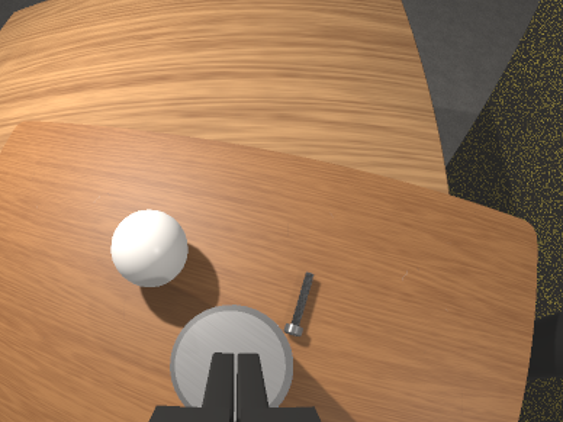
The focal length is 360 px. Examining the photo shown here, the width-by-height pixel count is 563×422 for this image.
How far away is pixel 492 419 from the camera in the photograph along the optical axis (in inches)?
9.90

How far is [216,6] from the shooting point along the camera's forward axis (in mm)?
498

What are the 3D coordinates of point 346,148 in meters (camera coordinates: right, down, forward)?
(0.068, -0.066, 0.372)

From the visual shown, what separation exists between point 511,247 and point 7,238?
55.8cm

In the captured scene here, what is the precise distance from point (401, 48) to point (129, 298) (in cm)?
45.3

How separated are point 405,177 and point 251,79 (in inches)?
8.37

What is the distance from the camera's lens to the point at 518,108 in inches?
26.44

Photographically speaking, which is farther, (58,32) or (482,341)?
(58,32)

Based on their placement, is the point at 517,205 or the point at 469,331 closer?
the point at 469,331

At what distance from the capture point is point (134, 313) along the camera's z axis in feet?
0.983

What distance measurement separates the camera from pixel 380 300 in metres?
0.303

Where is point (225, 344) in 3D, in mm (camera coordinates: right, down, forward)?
(-28, 68, 174)

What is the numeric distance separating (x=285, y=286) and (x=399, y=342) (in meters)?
0.113

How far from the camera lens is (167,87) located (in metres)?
0.420

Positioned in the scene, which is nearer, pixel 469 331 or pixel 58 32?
pixel 469 331

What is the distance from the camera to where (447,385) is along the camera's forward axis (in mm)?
268

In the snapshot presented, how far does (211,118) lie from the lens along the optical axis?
0.394 meters
